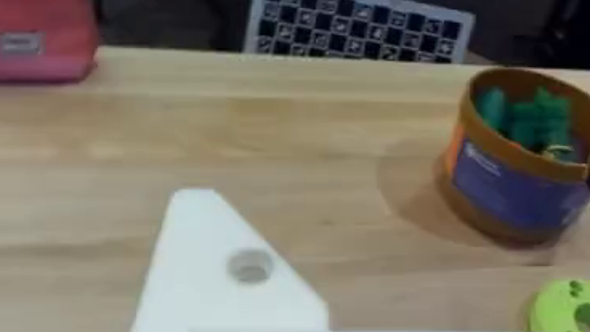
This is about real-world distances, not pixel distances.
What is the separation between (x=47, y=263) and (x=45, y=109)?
179 mm

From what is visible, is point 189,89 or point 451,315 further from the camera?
point 189,89

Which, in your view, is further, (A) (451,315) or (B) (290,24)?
(B) (290,24)

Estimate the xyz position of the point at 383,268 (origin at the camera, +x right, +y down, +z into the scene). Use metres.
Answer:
(0.068, 0.078, 0.450)

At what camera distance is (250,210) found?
0.47 metres

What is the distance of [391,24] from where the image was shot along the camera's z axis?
5.287 feet

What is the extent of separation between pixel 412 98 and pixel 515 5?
2988mm

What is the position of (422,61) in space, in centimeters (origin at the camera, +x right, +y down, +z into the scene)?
(36.6, -29.8, 163.9)

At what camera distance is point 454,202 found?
50.7cm

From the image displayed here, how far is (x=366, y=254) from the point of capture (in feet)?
1.50

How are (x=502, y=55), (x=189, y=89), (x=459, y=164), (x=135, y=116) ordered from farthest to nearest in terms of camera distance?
(x=502, y=55) → (x=189, y=89) → (x=135, y=116) → (x=459, y=164)

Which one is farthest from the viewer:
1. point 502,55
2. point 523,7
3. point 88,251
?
point 523,7

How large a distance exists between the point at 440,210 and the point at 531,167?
10.2 centimetres

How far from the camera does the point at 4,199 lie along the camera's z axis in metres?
0.45

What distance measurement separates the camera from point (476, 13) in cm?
309.7

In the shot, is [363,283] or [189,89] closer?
[363,283]

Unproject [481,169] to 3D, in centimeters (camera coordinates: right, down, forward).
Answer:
(14.9, 0.3, 45.8)

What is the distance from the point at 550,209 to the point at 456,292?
99 millimetres

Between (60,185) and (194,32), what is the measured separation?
2.11m

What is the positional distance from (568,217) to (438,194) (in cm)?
11.0

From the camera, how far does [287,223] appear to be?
0.47 m

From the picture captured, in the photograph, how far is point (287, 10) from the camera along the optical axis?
1622 mm

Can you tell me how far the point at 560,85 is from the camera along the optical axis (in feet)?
1.69
